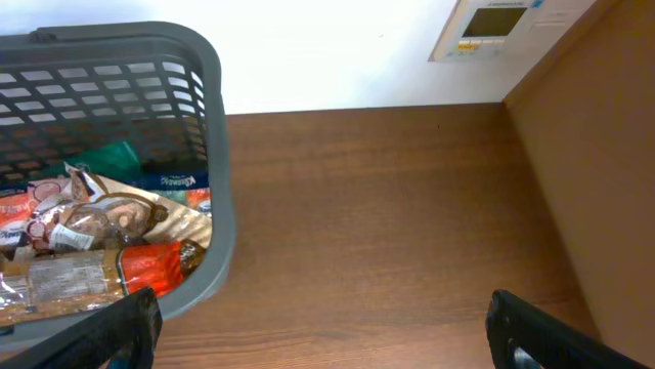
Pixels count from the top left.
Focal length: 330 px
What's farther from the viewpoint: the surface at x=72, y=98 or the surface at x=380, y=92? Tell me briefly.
The farther one is the surface at x=380, y=92.

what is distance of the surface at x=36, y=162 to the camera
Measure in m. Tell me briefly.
Approximately 0.478 metres.

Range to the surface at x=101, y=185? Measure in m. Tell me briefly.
Approximately 0.376 metres.

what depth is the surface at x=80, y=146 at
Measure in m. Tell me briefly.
The surface at x=80, y=146 sits about 0.473 metres away.

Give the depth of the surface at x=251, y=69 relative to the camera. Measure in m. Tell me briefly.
About 0.544 metres from the camera.

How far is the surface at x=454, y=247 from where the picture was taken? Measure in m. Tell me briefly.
The depth is 0.581 metres.

